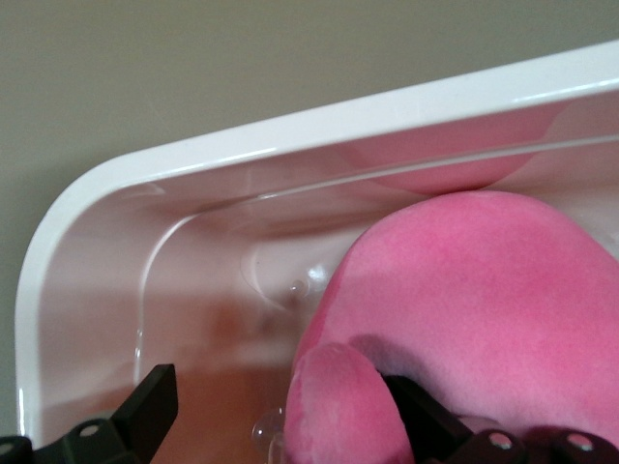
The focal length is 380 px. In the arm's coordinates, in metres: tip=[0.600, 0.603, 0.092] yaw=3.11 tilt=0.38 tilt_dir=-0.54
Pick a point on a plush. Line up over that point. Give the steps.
Plush: at (478, 295)
Where the gripper would land: (287, 369)
Offset right in the picture ~ 0.079 m
Offset up in the picture ~ 0.035 m
Picture right, in the arm's axes = (cos(yaw), sin(yaw)) = (cos(3.11), sin(3.11)) = (-1.000, 0.032)
Picture up, in the arm's axes = (-sin(yaw), cos(yaw)) = (-0.032, -1.000)
Move = offset right * picture right + offset up * picture up = 0.079 * (-1.000, 0.032) + 0.035 * (-0.032, -1.000) = (-0.080, -0.032) m
Goal = tip + move = (0.600, 0.603) + (-0.080, -0.032) = (0.520, 0.571) m
Length of the move = sqrt((-0.080)**2 + (-0.032)**2) = 0.086 m
Lined up to begin with (within 0.02 m)? 0.086 >= 0.02, so no
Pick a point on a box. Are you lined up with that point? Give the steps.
Box: at (190, 253)
Where the gripper would land: (287, 369)
Offset right in the picture ~ -0.060 m
Offset up in the picture ~ 0.052 m
Picture right, in the arm's axes = (cos(yaw), sin(yaw)) = (cos(3.11), sin(3.11)) = (-1.000, 0.032)
Picture up, in the arm's axes = (-sin(yaw), cos(yaw)) = (-0.032, -1.000)
Move = offset right * picture right + offset up * picture up = -0.060 * (-1.000, 0.032) + 0.052 * (-0.032, -1.000) = (0.058, -0.054) m
Goal = tip + move = (0.600, 0.603) + (0.058, -0.054) = (0.658, 0.549) m
Length of the move = sqrt(0.058**2 + (-0.054)**2) = 0.079 m
Lined up (within 0.02 m)? 0.079 >= 0.02, so no
